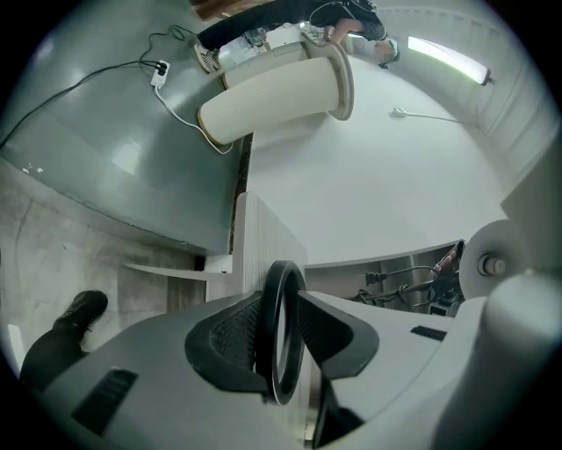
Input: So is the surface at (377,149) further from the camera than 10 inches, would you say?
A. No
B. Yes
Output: B. Yes
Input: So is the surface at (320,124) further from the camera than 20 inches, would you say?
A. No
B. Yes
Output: B. Yes
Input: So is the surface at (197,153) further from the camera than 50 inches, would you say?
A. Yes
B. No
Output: B. No
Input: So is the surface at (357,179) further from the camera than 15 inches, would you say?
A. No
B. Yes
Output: B. Yes
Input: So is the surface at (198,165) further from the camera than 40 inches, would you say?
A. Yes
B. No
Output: B. No
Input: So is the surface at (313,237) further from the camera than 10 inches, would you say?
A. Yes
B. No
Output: A. Yes
